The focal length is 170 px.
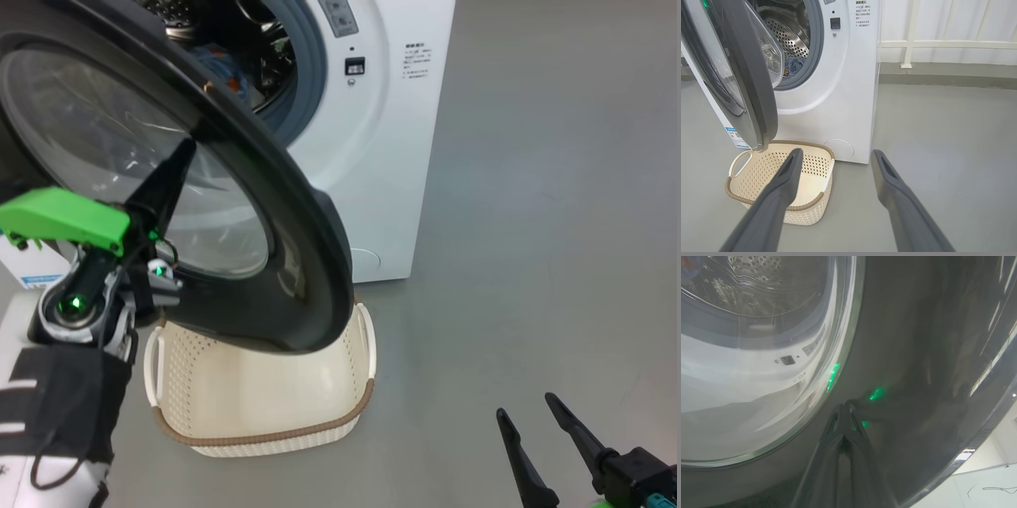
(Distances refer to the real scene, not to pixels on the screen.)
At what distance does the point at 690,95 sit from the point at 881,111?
4.761 ft

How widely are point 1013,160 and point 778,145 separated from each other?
0.769 meters

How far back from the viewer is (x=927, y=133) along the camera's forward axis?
0.721 meters

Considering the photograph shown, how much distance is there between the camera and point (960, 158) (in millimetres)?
613

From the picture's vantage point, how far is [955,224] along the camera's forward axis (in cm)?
44.2

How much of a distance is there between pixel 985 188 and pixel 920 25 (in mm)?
879

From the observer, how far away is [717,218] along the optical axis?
1.507 ft

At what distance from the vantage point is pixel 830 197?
50.5 cm

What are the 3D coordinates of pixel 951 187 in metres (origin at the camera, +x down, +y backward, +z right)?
(0.179, -0.526, 0.299)

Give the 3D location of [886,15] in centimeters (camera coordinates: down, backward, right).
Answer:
(-61.1, -95.7, 20.5)

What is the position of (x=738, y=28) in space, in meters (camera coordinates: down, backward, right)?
(-0.094, -0.152, -0.107)

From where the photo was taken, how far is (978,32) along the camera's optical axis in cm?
96.8

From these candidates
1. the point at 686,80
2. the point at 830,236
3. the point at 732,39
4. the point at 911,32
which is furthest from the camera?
the point at 686,80

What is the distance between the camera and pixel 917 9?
0.902 metres

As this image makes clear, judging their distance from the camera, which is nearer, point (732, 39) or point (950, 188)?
point (732, 39)

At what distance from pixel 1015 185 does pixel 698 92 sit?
73.66 inches

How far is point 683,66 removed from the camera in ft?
4.549

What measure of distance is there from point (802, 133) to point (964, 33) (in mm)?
1048

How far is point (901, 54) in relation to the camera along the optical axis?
1.085m

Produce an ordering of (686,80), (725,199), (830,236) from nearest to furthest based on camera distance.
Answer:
(830,236)
(725,199)
(686,80)

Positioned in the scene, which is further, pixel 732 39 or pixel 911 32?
pixel 911 32

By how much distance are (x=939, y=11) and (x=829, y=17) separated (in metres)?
0.868

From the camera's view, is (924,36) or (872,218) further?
(924,36)
